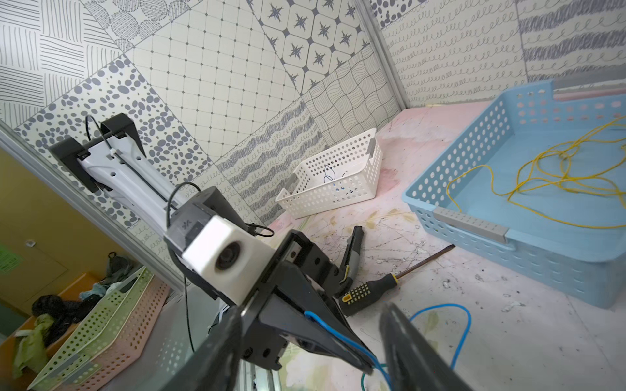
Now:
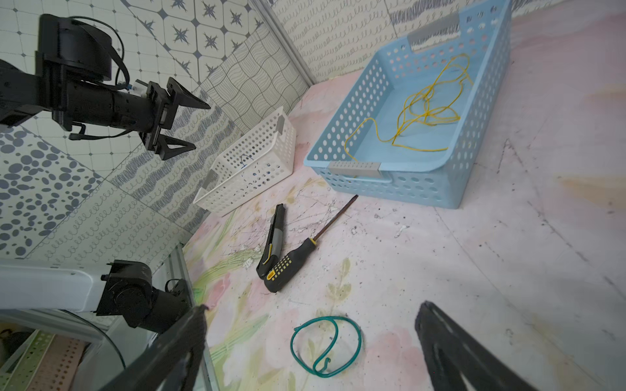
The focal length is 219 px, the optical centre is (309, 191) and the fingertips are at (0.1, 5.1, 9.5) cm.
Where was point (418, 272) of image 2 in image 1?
[534, 366]
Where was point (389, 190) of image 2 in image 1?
[504, 255]
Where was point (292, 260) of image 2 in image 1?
[371, 291]
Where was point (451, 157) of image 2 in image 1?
[621, 253]
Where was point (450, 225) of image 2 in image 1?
[590, 326]
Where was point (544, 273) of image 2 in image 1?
out of view
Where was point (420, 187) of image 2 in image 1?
[556, 269]
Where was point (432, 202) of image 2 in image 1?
[567, 289]
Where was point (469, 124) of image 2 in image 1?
out of view
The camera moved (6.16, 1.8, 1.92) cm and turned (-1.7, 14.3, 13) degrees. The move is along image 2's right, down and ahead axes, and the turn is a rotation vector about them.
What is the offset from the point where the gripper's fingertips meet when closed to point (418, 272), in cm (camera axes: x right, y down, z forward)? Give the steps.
Same point in image 1: (534, 366)
Lens distortion: small
Corrected for the turn = (534, 366) rotated by (1.7, -14.3, -13) degrees = (464, 286)
Parallax in x = 464 - 418 = 46 px
Pixels from centre = 464 - 309 = 155 px
Depth = (focal length * move right - pixels from centre * move ahead) / parallax = (219 * 6.16 - 155 * 1.92) / 46 = (1349.04 - 297.6) / 46 = 1051.44 / 46 = 22.9 cm
Right of the camera ~ 11.3 cm
Down from the camera ~ 7.9 cm
Offset = (right, down, depth) - fingertips = (11.3, 7.9, 22.9) - (0.1, 5.1, 9.5) = (11.2, 2.8, 13.4) cm
Between the fingers? no
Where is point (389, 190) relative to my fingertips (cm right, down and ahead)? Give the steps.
Same point in image 1: (504, 255)
Lens distortion: small
Corrected for the turn = (504, 255) rotated by (1.7, -14.3, -13) degrees = (429, 206)
Parallax in x = 429 - 389 = 40 px
Pixels from centre = 429 - 309 = 120 px
Depth = (focal length * move right - pixels from centre * move ahead) / parallax = (219 * 6.16 - 120 * 1.92) / 40 = (1349.04 - 230.4) / 40 = 1118.64 / 40 = 28.0 cm
Right of the camera = (x - centre x) * depth / focal length = (389 - 309) * 28.0 / 219 = 10.2 cm
Down from the camera = (y - centre y) * depth / focal length = (190 - 191) * 28.0 / 219 = -0.1 cm
Offset = (right, down, depth) - fingertips = (10.2, -0.1, 28.0) - (0.1, 5.1, 9.5) = (10.1, -5.2, 18.5) cm
Between the fingers? no
